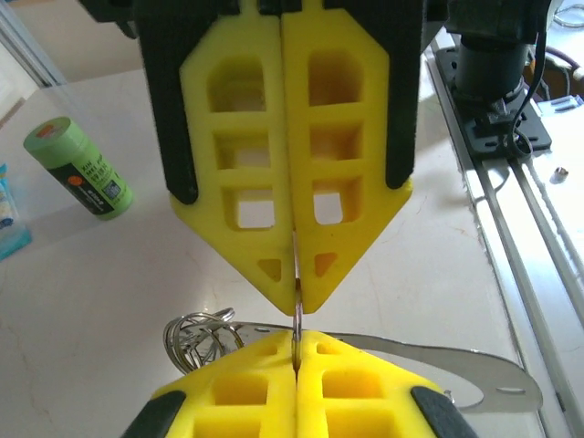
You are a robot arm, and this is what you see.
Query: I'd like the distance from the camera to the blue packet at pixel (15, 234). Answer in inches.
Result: Maybe 16.4 in.
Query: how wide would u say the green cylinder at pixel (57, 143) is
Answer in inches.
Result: About 1.9 in, judging by the image.
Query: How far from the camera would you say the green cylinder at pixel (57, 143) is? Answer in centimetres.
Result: Approximately 32.9 cm.
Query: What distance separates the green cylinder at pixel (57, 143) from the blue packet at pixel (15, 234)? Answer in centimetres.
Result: That's roughly 16.5 cm.
